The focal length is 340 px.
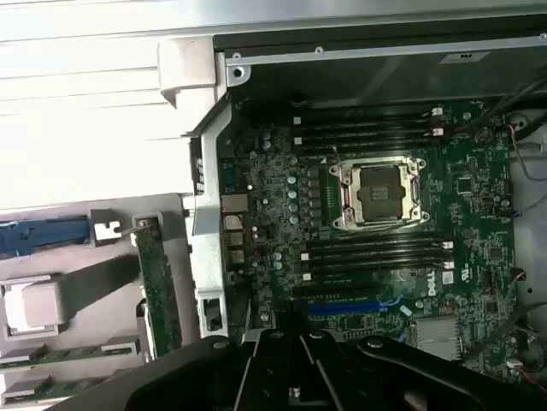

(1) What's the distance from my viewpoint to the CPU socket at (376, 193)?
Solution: Approximately 353mm.
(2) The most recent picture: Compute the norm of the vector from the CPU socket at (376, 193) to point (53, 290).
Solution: About 297mm, straight-line.
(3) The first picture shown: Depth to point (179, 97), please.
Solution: 207mm.
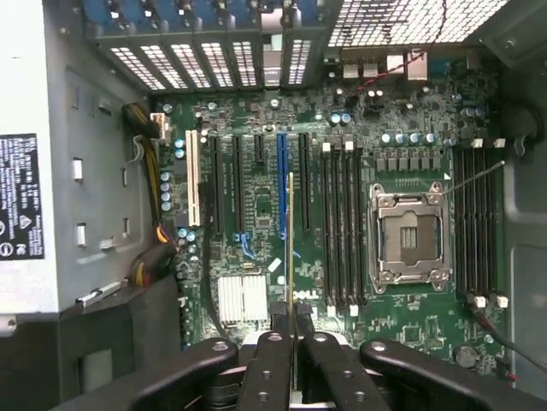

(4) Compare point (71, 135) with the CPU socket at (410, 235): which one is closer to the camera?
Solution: That would be point (71, 135).
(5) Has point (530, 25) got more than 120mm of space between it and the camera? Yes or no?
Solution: yes
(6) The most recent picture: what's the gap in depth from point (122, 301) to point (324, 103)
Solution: It's 111mm farther away.
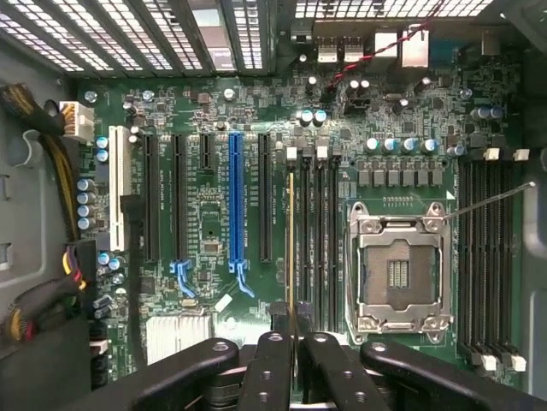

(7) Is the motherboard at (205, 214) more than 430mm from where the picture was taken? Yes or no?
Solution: no
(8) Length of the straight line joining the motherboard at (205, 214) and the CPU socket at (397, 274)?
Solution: I get 146mm.
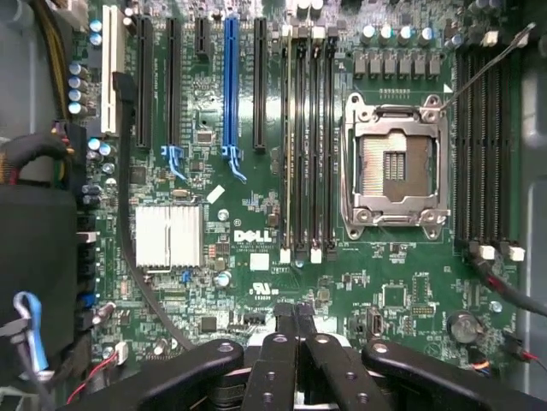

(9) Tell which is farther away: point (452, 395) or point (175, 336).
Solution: I think point (175, 336).
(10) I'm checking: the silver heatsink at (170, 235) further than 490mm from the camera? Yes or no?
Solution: no
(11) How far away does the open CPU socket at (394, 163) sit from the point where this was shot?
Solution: The camera is 238mm from the open CPU socket at (394, 163).
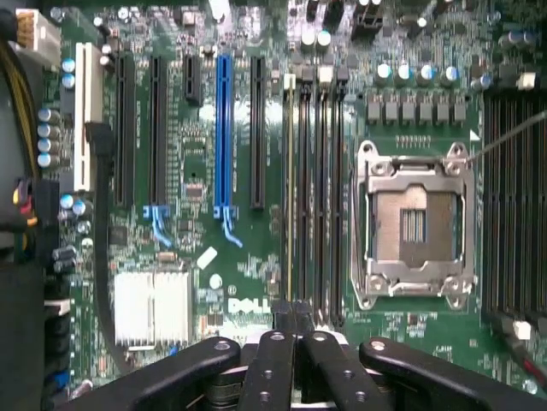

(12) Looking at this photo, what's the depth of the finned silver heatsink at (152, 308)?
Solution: Estimated at 201mm.
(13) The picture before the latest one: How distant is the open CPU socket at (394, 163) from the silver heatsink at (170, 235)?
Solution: That's roughly 165mm.
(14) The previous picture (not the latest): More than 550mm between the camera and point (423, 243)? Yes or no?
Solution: no
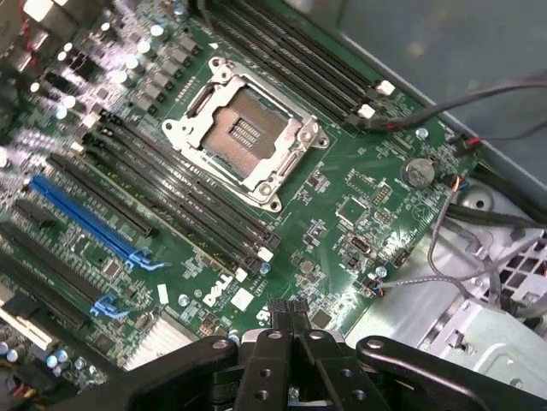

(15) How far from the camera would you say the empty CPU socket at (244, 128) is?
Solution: Its depth is about 238mm.
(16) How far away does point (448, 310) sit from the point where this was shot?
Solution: Its depth is about 246mm.
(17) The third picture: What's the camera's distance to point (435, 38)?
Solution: 223mm or so.
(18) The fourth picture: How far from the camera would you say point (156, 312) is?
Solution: Its depth is about 225mm.
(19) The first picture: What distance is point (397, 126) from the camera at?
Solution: Maybe 352mm.
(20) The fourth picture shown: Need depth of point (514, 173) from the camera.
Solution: About 240mm from the camera.
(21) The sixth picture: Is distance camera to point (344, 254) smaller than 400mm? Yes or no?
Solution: yes
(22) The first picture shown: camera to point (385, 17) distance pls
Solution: Around 359mm.
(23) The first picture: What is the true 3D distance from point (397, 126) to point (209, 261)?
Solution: I'd say 255mm.
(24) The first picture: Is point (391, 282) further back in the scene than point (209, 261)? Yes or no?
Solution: yes
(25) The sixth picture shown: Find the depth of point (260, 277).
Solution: Somewhere near 240mm.
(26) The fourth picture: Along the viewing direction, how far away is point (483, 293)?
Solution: Close to 241mm.
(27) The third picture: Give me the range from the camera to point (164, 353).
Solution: Around 237mm.
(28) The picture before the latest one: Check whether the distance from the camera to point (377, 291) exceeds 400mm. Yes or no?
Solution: no
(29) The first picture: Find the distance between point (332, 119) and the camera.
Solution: About 352mm from the camera.
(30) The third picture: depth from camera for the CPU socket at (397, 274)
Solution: Estimated at 243mm.
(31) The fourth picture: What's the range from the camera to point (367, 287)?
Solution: Somewhere near 241mm.
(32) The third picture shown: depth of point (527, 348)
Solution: About 240mm.
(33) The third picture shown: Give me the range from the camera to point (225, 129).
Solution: It's about 244mm away.
